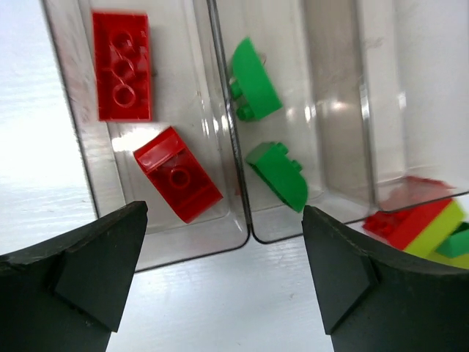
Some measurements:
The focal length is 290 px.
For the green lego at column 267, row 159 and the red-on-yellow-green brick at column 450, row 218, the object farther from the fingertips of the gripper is the red-on-yellow-green brick.
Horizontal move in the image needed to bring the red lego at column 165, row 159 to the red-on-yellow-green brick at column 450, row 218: right.
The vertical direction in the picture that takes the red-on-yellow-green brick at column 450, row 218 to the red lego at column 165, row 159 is up.
